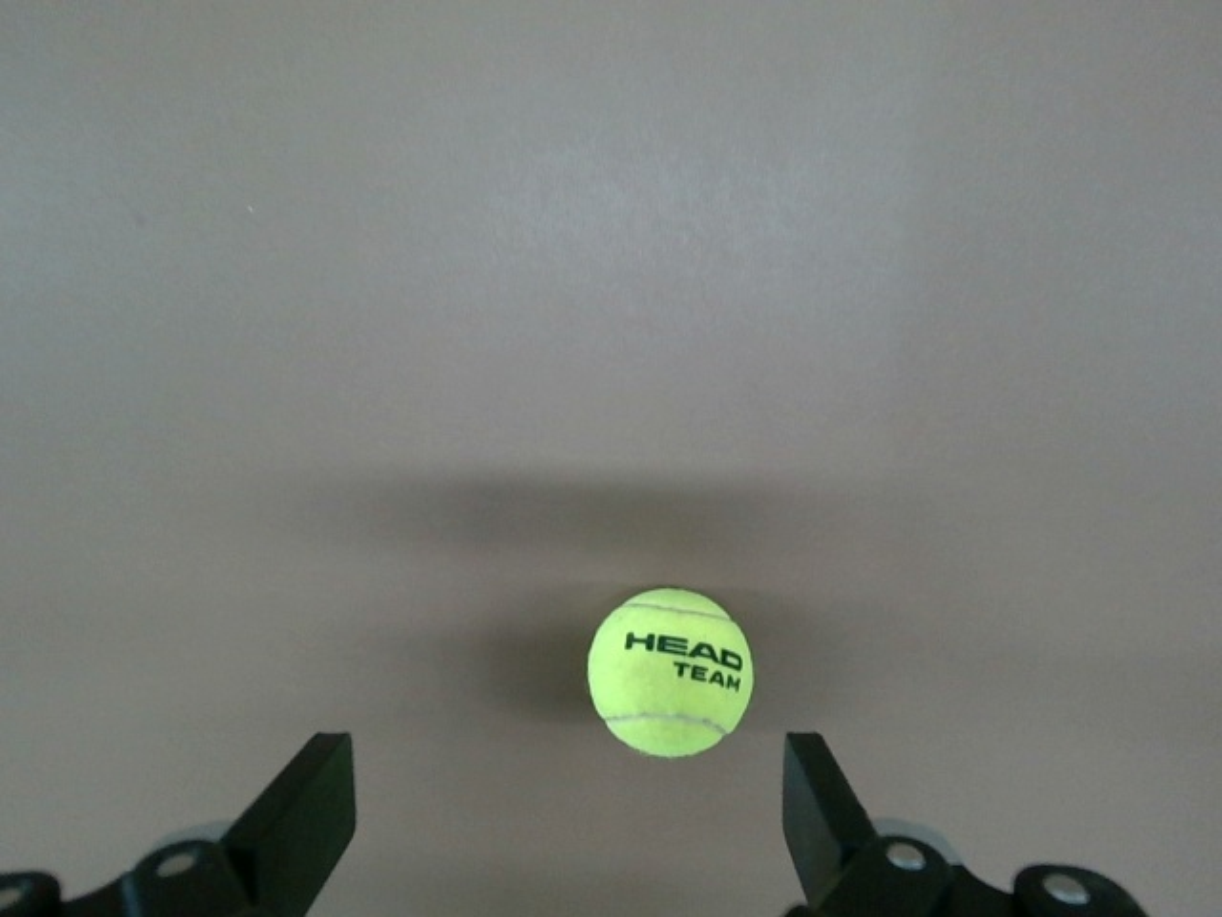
The breadth of the ball located at (669, 671) is about 6.5 centimeters.
Relative to the camera, the ball located at (669, 671) sits at a depth of 27.4 centimeters.
